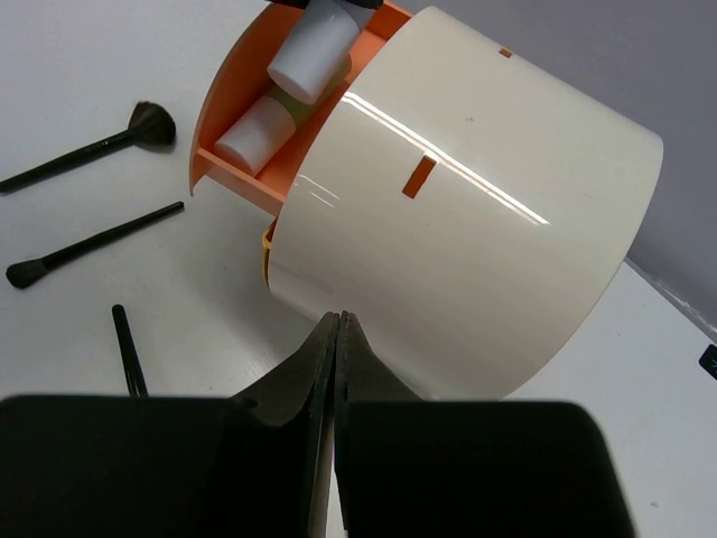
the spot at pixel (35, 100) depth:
19.6 inches
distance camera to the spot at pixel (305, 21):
9.2 inches
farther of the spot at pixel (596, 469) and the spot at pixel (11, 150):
The spot at pixel (11, 150)
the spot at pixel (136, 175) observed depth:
18.6 inches
